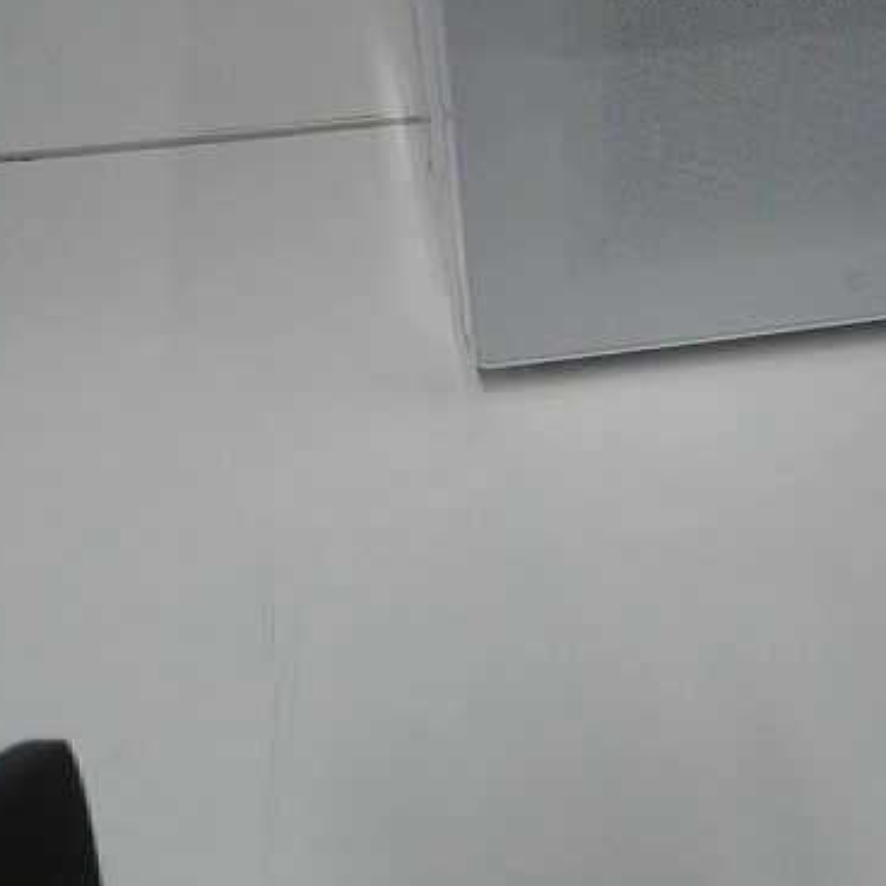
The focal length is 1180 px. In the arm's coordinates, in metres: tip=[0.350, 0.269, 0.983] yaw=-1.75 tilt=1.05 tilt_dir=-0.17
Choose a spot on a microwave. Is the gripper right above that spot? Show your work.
Microwave: at (872, 157)
Going straight down, the gripper lands: below the image
Offset right in the image ≈ 0.122 m
Offset up in the image ≈ 0.367 m
Image right, in the arm's axes = (cos(yaw), sin(yaw)) = (cos(-1.75), sin(-1.75)) = (-0.178, -0.984)
Image up, in the arm's axes = (-sin(yaw), cos(yaw)) = (0.984, -0.178)
Move = offset right × image right + offset up × image up = 0.122 × (-0.178, -0.984) + 0.367 × (0.984, -0.178) = (0.339, -0.185) m
Goal = tip + move = (0.350, 0.269) + (0.339, -0.185) = (0.689, 0.084) m
Distance to move = √(0.339² + (-0.185)²) = 0.386 m
Lined up (within 0.02 m)? 0.386 ≥ 0.02, so no
